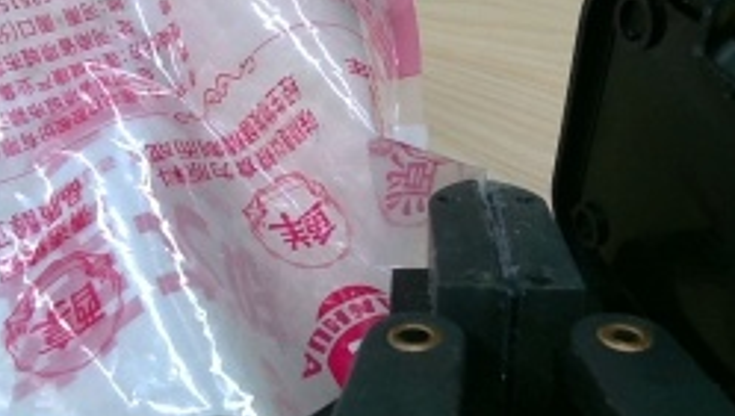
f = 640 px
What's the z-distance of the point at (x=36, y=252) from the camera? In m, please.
0.101
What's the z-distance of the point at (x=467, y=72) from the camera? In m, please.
0.347
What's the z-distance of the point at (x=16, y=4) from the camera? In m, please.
0.136
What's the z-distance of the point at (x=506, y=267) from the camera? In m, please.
0.082
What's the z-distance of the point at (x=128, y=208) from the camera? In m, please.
0.102
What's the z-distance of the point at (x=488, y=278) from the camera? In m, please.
0.079
